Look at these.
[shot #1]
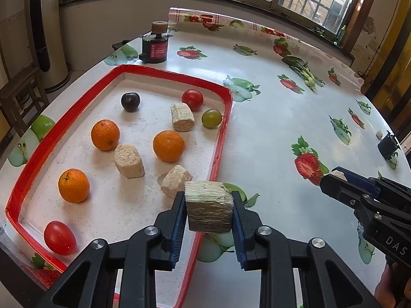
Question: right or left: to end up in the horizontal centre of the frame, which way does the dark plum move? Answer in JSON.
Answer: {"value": "right"}

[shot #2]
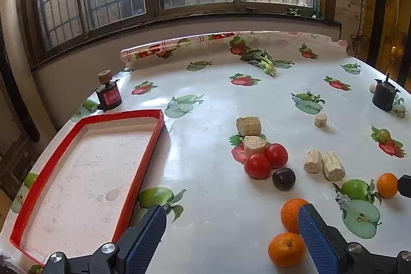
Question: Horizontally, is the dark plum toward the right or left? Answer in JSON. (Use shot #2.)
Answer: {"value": "right"}

